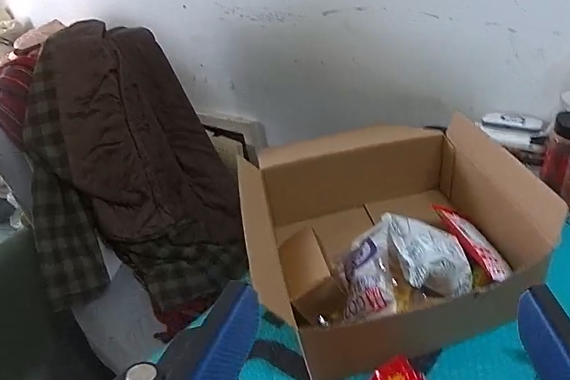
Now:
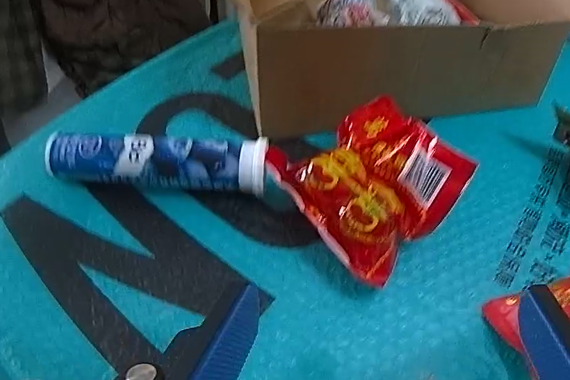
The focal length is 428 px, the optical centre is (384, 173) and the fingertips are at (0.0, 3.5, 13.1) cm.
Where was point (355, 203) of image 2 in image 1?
out of view
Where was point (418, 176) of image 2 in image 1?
out of view
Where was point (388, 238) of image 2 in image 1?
out of view
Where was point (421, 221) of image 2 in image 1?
out of view
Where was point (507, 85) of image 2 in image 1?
[503, 310]
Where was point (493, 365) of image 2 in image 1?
out of view
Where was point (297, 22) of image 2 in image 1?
[328, 294]
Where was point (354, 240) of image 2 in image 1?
out of view
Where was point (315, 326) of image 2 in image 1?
out of view
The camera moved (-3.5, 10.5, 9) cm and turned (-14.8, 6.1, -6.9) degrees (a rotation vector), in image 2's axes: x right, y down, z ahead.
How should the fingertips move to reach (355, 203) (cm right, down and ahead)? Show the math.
Same point in image 1: out of view, so can't triangulate
Depth ≈ 21.7 cm
Right of the camera = (x − centre x) × depth ÷ focal length = (355 − 384) × 21.7 ÷ 428 = -1.5 cm
Down from the camera = (y − centre y) × depth ÷ focal length = (203 − 173) × 21.7 ÷ 428 = 1.5 cm
Offset = (right, down, depth) − fingertips = (-1.5, 1.5, 21.7) − (0.0, 3.5, 13.1) = (-1.5, -2.0, 8.6) cm
Is that point where the fingertips would close? no
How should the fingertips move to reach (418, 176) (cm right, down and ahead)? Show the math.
Same point in image 1: out of view, so can't triangulate
Depth ≈ 22.4 cm
Right of the camera = (x − centre x) × depth ÷ focal length = (418 − 384) × 22.4 ÷ 428 = 1.8 cm
Down from the camera = (y − centre y) × depth ÷ focal length = (176 − 173) × 22.4 ÷ 428 = 0.2 cm
Offset = (right, down, depth) − fingertips = (1.8, 0.2, 22.4) − (0.0, 3.5, 13.1) = (1.8, -3.3, 9.3) cm
Is that point where the fingertips would close? no
